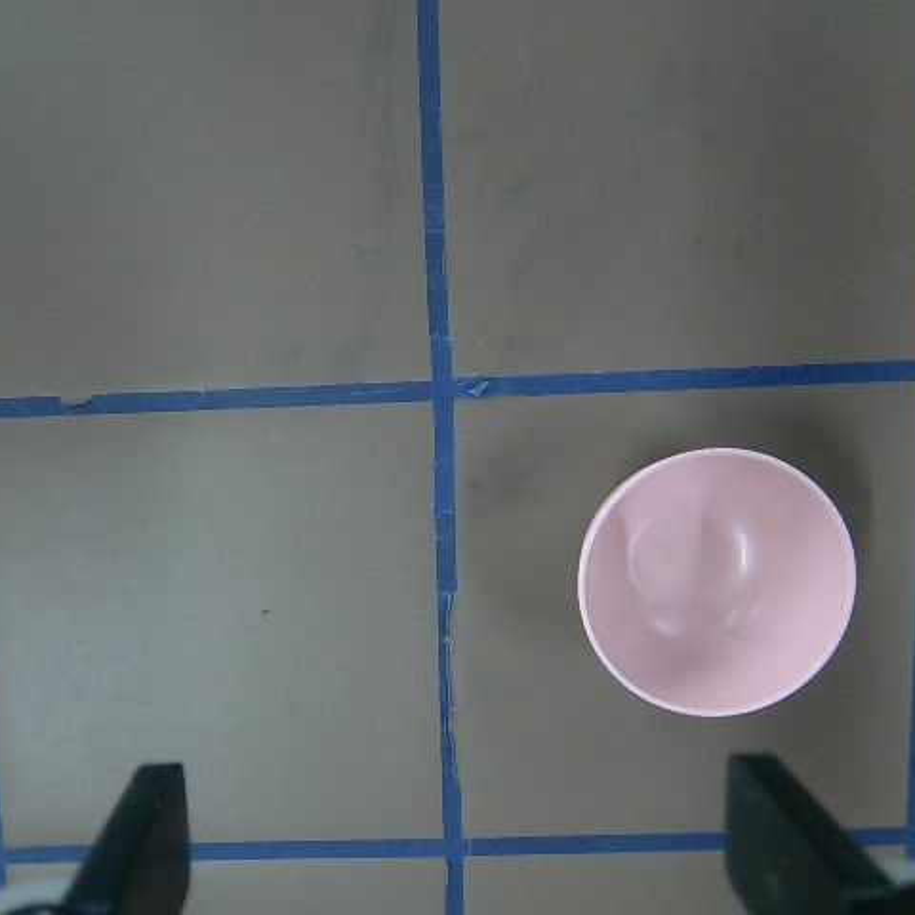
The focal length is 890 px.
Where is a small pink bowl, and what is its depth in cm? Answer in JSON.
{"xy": [717, 561], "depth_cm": 43.5}
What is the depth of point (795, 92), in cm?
41.0
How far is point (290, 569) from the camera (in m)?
0.45
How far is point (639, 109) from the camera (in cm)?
41.3
